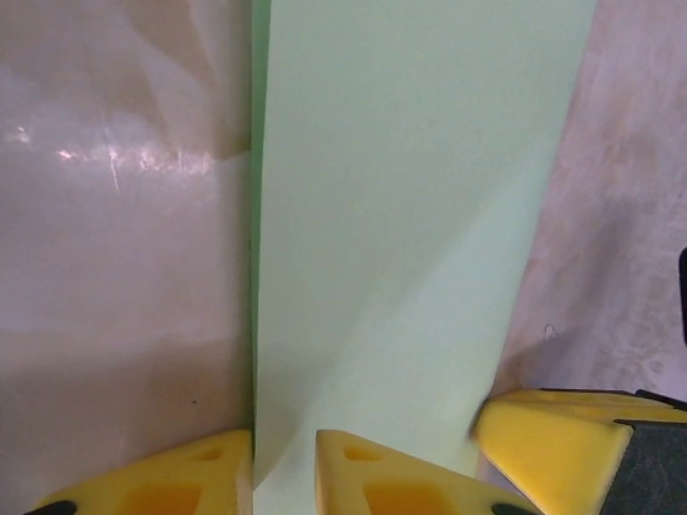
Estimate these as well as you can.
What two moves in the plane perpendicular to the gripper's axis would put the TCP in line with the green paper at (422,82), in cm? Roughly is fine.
3 centimetres to the right and 6 centimetres up
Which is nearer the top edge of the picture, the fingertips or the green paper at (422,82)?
the green paper at (422,82)
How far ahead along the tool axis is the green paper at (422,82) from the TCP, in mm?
32 millimetres
